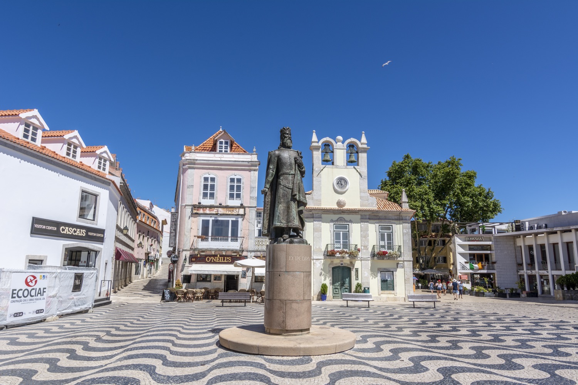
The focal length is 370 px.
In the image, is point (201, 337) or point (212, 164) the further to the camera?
point (212, 164)

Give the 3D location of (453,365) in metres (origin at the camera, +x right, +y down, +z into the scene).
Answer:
(2.74, 2.89, 6.23)

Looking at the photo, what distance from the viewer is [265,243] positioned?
2614cm

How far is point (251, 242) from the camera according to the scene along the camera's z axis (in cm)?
2595

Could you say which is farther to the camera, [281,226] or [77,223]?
[77,223]

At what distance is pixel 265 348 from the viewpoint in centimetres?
662

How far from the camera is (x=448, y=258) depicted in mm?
46219

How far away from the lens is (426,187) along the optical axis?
1529 inches

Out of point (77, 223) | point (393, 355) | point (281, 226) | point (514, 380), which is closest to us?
point (514, 380)

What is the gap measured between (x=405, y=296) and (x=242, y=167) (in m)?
14.8

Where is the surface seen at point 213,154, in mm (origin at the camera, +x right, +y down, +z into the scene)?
(-5516, -2779, 27312)

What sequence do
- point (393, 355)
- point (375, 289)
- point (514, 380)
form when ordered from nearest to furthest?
point (514, 380) → point (393, 355) → point (375, 289)

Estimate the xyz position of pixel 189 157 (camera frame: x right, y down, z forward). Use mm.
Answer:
(-7170, -2528, 26750)

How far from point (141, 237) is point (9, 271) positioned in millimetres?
31313

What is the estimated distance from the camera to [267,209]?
9125mm

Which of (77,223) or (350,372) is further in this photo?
(77,223)

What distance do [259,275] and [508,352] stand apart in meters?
19.2

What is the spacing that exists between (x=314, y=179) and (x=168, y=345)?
2061 centimetres

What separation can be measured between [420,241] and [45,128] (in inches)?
1778

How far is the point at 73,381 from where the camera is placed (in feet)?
17.4

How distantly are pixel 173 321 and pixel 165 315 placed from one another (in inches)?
89.5

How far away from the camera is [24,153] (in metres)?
16.3

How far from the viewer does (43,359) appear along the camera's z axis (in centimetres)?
670
